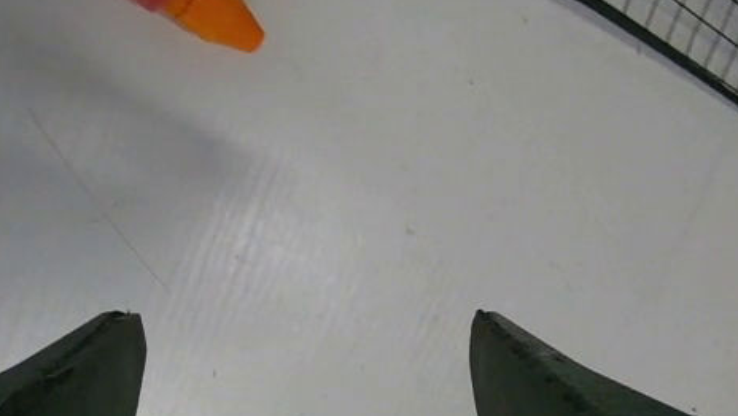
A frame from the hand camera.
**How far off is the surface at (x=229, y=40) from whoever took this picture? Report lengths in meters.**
0.189m

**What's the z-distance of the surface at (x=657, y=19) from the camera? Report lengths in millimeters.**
288mm

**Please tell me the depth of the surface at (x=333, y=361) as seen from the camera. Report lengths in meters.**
0.240m

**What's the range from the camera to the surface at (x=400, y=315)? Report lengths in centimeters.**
25.1cm

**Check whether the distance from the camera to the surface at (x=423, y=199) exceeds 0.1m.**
Yes

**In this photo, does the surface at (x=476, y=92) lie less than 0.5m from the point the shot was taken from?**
Yes

